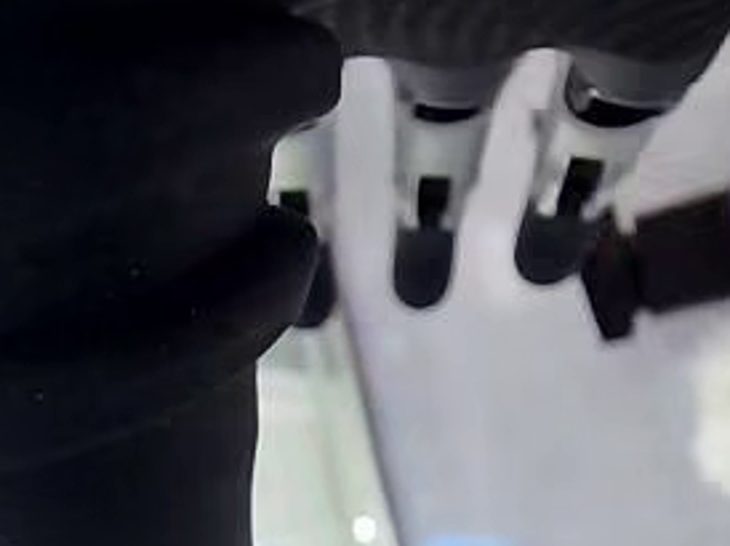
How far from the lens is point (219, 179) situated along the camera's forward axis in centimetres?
5.7

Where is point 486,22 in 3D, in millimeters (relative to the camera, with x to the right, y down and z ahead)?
(13, -26, 89)

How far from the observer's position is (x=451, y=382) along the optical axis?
436mm

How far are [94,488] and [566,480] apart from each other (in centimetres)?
37.9

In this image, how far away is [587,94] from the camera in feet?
0.44

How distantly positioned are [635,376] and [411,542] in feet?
0.49

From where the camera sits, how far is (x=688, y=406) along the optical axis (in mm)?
389

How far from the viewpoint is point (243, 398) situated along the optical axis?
6.8 cm

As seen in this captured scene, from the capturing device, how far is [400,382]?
1.464 feet

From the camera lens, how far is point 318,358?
18.19 inches

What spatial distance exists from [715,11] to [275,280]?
0.209 feet

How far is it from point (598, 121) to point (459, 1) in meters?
0.07

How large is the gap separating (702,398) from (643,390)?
27mm

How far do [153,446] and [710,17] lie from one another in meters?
0.08

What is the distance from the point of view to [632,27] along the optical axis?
9.3cm

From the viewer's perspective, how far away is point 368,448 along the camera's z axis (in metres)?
0.44

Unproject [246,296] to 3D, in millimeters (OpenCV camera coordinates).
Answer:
(-9, 2, 61)

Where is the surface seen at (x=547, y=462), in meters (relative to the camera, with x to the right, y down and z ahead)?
(0.096, 0.098, 0.411)
